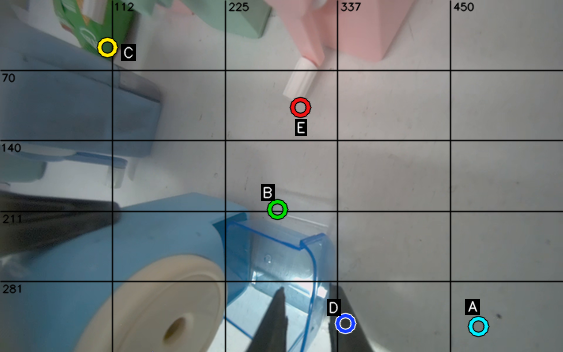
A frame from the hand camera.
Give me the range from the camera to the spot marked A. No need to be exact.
Approximately 8 cm.
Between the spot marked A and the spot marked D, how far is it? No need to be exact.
Close to 6 cm.
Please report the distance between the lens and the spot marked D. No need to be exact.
I'd estimate 7 cm.
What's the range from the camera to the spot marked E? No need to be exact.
Close to 12 cm.
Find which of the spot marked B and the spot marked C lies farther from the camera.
The spot marked C, it's more distant.
